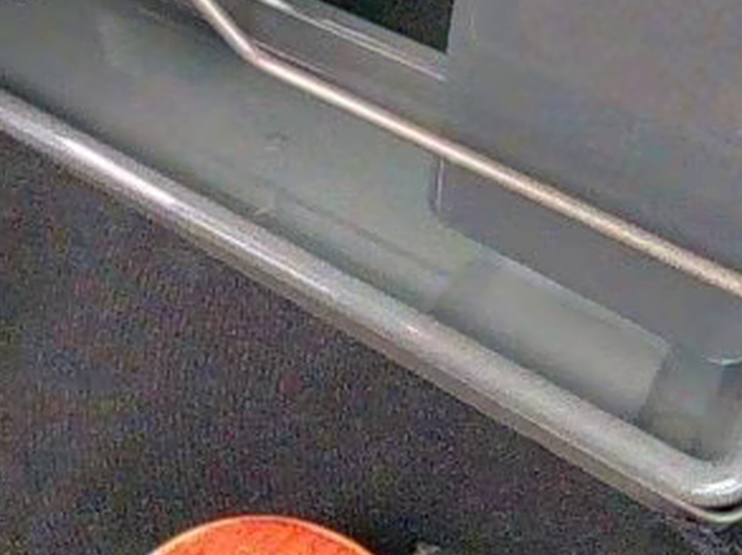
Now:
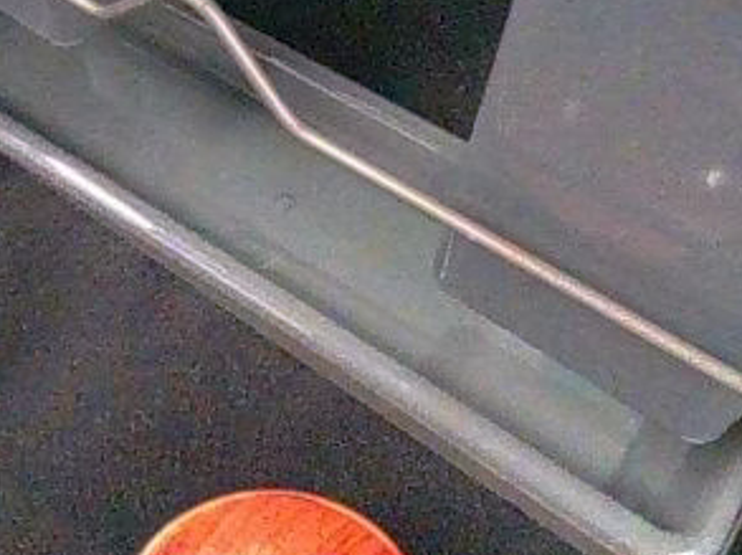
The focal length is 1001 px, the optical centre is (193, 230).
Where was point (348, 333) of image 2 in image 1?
[349, 275]
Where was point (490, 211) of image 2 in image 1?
[478, 131]
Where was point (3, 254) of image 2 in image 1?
out of view
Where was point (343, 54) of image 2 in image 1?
out of view
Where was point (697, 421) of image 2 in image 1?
[726, 341]
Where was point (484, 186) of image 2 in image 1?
[469, 104]
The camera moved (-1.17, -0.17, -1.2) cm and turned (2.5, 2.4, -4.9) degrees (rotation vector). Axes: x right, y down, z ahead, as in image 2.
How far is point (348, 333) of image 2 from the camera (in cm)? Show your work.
Same point in image 1: (349, 275)
Lens distortion: small
With the camera's turn undone = (349, 275) rotated by (-2.5, -2.4, 4.9) degrees = (301, 330)
Shift in x = 301 - 348 = -47 px
Pixels from centre = 301 - 193 = 108 px
Depth = (focal length * move right - pixels from centre * move ahead) / shift = (1001 * (-1.17) - 108 * (-1.2)) / (-47) = (-1171.17 - (-129.6)) / (-47) = -1041.57 / (-47) = 22.2 cm
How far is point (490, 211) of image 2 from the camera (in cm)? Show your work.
Same point in image 1: (478, 131)
Lens distortion: small
With the camera's turn undone = (478, 131) rotated by (-2.5, -2.4, 4.9) degrees = (438, 198)
Shift in x = 438 - 490 = -52 px
Pixels from centre = 438 - 193 = 245 px
Depth = (focal length * move right - pixels from centre * move ahead) / shift = (1001 * (-1.17) - 245 * (-1.2)) / (-52) = (-1171.17 - (-294)) / (-52) = -877.17 / (-52) = 16.9 cm
